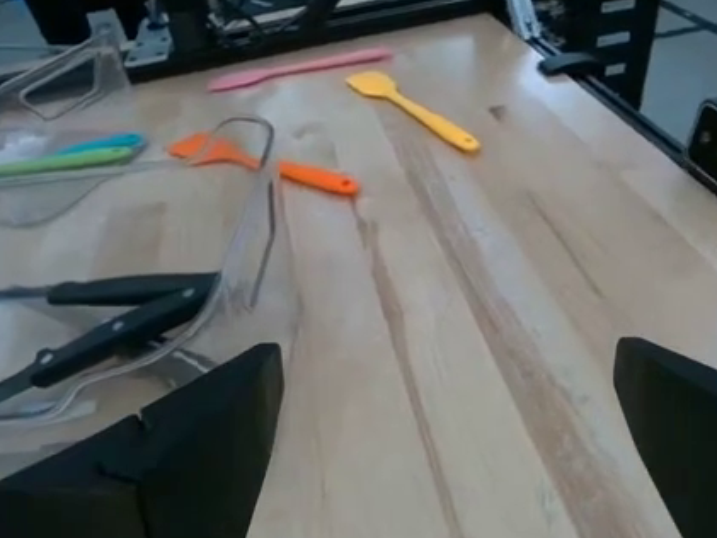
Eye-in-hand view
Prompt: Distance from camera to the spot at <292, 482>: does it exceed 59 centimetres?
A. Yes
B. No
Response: B.

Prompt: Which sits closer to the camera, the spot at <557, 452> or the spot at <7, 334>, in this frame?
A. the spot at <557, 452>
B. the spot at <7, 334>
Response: A.

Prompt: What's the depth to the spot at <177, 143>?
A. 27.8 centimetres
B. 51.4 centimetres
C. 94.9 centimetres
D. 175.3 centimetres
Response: B.

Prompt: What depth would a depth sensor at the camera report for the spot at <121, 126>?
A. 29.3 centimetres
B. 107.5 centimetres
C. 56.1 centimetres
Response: C.

